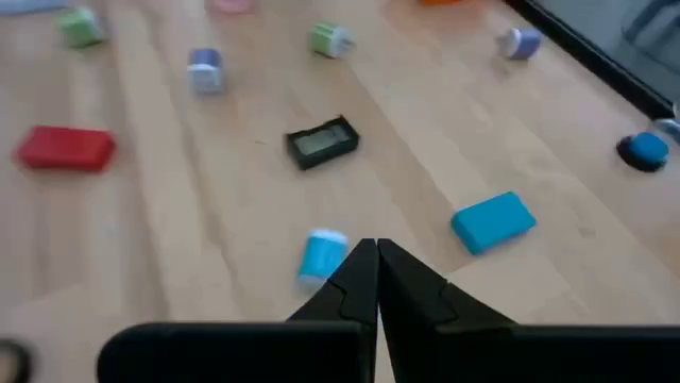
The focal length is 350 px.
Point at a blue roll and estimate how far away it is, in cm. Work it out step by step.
Pixel: (321, 254)
Edge pixels: (316, 287), (331, 229)
Apparent size = √((331 - 316)² + (287 - 229)²) = 60 px
Actual size ≈ 4.0 cm
Distance = focal length × actual size / apparent size = 350 × 4.0 / 60 = 23.3 cm
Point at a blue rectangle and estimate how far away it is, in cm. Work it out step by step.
Pixel: (492, 222)
Edge pixels: (482, 202), (503, 243)
Apparent size = √((503 - 482)² + (243 - 202)²) = 46 px
Actual size ≈ 3.7 cm
Distance = focal length × actual size / apparent size = 350 × 3.7 / 46 = 28.2 cm
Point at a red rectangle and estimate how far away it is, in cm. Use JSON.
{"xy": [66, 147], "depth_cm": 27.7}
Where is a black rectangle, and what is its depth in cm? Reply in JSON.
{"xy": [322, 143], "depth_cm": 31.1}
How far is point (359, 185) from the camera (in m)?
0.305
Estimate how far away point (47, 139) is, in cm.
27.9
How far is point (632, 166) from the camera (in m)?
0.353
